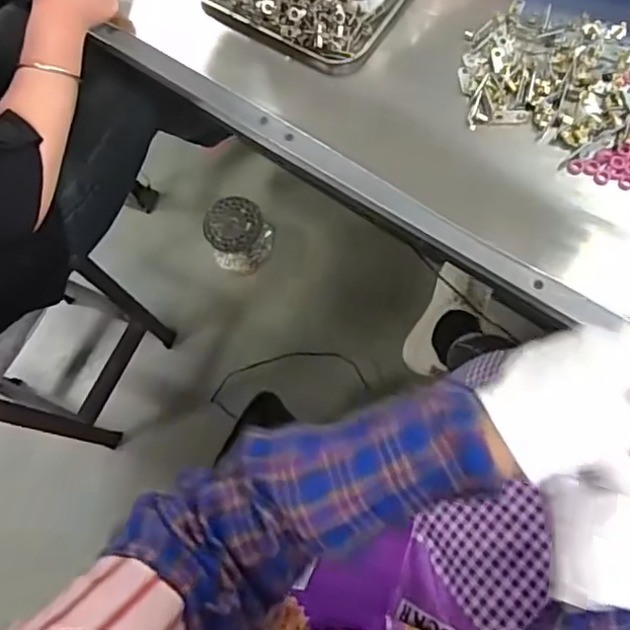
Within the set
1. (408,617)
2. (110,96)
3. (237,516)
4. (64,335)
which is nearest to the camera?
(237,516)

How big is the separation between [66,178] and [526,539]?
0.59 meters

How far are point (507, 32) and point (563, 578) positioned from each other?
46.4 centimetres

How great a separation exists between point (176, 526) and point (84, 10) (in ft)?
1.52

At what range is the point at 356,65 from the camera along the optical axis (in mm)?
585

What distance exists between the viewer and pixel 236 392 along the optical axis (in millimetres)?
1220

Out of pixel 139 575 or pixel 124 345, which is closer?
pixel 139 575

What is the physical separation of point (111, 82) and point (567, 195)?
56.5 centimetres

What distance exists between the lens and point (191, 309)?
4.372 feet

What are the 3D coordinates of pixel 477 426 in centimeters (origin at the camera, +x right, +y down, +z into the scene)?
(8.9, 5.8, 33.9)

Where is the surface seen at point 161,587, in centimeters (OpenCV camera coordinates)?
(-8.2, 14.3, 35.5)

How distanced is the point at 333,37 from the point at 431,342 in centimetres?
51.3

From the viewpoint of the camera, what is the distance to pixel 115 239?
1.34m

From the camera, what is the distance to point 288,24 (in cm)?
56.7

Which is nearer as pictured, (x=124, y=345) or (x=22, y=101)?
(x=22, y=101)

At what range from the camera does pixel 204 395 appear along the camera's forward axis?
1348 mm

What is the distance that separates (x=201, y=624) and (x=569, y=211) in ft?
1.61

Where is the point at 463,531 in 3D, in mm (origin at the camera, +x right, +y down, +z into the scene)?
(122, 171, 523)

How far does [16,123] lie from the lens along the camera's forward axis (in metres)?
0.50

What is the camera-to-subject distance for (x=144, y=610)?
1.107 ft

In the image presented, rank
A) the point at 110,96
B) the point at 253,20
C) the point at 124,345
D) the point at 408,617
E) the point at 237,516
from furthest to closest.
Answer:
the point at 124,345 → the point at 110,96 → the point at 253,20 → the point at 408,617 → the point at 237,516

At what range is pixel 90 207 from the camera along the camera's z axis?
752 mm

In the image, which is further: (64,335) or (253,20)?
(64,335)
